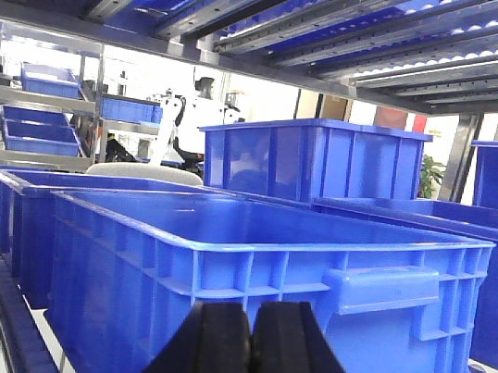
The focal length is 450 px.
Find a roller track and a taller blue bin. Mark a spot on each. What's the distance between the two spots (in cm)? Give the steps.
Roller track: pixel (23, 352), depth ≈ 51.6 cm
Taller blue bin: pixel (314, 160), depth ≈ 83.7 cm
Gap in the image plane ≈ 45.2 cm
Depth gap = 83.7 - 51.6 = 32.1 cm
Straight-line distance = sqrt(gap in the image plane^2 + depth gap^2) = sqrt(45.2^2 + 32.1^2) = 55.4 cm
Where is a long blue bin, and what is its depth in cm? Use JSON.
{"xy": [262, 268], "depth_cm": 29.4}
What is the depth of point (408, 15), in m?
0.80
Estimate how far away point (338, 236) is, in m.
0.58
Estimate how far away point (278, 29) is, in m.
0.85
